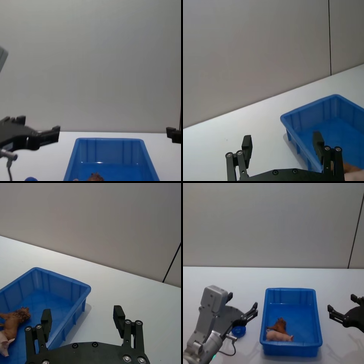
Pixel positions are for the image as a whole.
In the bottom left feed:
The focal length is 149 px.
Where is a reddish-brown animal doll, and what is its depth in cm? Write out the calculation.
Pixel: (14, 319)
Edge pixels: (12, 312), (16, 337)
Size in the image = √((16 − 12)² + (337 − 312)²) = 25 px
Actual size ≈ 5.4 cm
Depth = focal length × actual size / size in the image = 149 × 5.4 / 25 = 32.2 cm
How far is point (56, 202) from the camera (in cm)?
54.3
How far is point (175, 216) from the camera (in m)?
0.40
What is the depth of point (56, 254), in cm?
62.6
